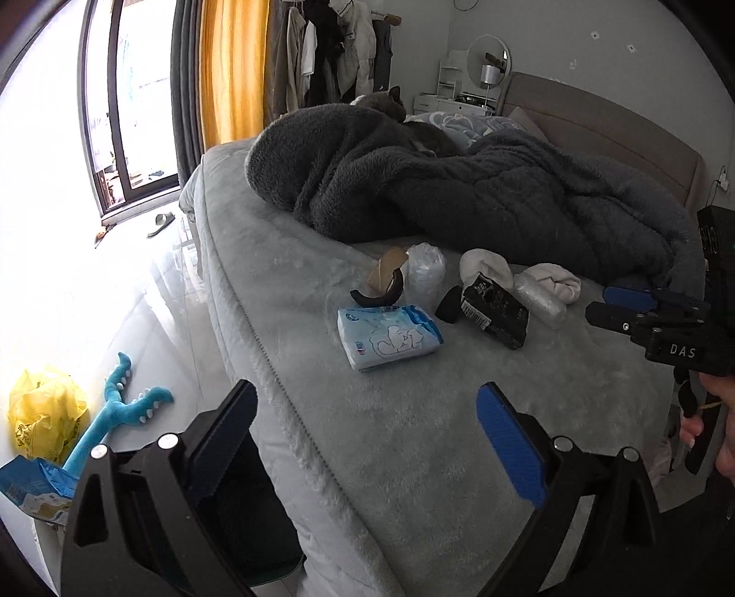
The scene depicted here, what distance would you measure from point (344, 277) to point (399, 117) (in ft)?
1.66

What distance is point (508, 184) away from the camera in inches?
14.81

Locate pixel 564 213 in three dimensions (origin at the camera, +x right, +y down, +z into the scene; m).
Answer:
(0.337, -0.154, 0.374)

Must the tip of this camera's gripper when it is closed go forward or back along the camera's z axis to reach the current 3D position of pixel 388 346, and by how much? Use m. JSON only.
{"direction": "forward", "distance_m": 0.072}

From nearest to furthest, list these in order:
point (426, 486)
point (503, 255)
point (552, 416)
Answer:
point (426, 486), point (552, 416), point (503, 255)

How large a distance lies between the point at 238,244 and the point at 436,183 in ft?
0.88

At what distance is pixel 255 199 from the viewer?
17.71 inches

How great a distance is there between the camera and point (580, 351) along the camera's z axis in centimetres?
23.2

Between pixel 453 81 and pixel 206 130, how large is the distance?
2051 mm

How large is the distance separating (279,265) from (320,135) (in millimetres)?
180

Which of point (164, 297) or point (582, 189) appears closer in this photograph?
point (582, 189)

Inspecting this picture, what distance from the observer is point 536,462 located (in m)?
0.06

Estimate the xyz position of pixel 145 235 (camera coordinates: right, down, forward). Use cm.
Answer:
(-124.5, -38.9, 121.2)

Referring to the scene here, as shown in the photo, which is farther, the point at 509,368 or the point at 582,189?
the point at 582,189

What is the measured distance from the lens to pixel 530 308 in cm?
27.0

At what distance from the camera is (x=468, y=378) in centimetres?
20.3

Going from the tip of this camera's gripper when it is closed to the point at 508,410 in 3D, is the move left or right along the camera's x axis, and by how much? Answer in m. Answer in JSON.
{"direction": "right", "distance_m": 0.050}

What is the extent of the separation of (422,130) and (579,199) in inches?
15.26

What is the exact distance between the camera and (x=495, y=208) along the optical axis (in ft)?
1.12

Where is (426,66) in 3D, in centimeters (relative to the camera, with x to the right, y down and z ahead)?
(53.7, -210.5, 179.4)

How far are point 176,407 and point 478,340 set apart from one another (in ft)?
2.40

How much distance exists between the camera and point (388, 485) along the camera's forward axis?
0.14 metres

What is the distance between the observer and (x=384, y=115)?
378mm

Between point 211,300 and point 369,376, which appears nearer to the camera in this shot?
point 369,376

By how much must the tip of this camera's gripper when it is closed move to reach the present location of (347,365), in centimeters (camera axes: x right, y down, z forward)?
(-1.3, 1.1, 8.1)

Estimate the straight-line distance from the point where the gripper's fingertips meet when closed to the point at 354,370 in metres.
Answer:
0.08

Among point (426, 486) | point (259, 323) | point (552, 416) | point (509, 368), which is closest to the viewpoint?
point (426, 486)
